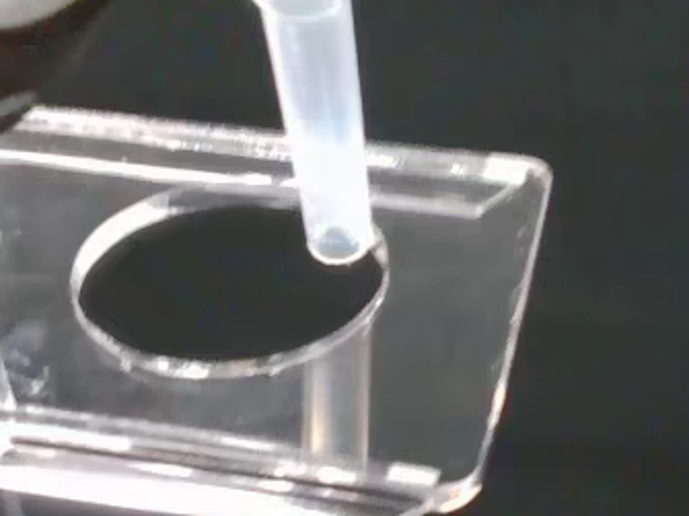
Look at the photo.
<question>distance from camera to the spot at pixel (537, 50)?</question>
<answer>Approximately 63.8 cm.</answer>
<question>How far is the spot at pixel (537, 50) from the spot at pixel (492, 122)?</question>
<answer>Approximately 7.4 cm.</answer>
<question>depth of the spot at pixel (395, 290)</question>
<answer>Approximately 18.0 cm.</answer>
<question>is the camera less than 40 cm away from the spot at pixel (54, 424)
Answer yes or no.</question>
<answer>Yes.</answer>
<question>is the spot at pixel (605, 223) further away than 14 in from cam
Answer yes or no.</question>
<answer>Yes.</answer>
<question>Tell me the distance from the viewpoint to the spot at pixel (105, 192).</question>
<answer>Approximately 20.2 cm.</answer>
